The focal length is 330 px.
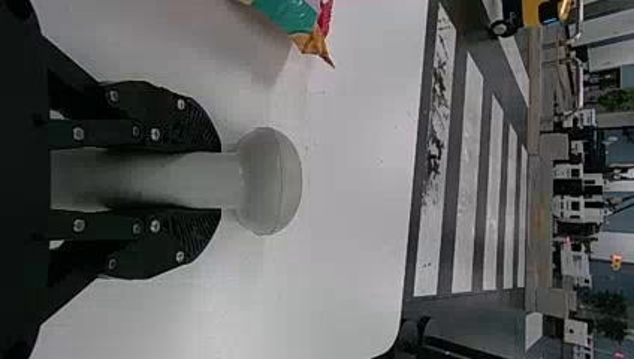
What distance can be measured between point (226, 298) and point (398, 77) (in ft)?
1.15

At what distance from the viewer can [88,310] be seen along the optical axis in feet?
0.57

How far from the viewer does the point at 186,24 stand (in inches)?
8.43

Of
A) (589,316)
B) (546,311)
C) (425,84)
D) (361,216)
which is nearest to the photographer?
(361,216)

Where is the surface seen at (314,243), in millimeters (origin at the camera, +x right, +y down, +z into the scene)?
(-7, 62, 308)

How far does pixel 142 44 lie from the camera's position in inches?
7.62

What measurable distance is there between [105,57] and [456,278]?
3039mm

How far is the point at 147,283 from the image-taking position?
195 mm

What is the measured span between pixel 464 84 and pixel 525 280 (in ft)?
12.74

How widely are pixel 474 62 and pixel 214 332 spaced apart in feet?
11.94

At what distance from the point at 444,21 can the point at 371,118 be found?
106.89 inches

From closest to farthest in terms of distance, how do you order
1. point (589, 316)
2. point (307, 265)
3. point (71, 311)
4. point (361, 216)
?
point (71, 311)
point (307, 265)
point (361, 216)
point (589, 316)

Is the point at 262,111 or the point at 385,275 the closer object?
the point at 262,111

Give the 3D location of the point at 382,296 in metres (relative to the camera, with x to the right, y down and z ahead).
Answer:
(0.074, 0.146, 0.399)

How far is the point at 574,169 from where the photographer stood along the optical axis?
23.872 ft

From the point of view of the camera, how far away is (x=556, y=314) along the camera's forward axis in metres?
4.97

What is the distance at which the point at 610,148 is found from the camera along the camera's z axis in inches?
348.51

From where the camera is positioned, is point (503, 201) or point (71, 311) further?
point (503, 201)

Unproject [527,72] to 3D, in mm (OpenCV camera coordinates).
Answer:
(3522, -1817, 5536)

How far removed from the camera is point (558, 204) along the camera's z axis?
24.069 ft

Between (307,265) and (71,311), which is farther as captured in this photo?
(307,265)

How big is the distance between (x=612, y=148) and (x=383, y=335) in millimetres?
11587

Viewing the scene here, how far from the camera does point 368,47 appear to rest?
0.39 meters
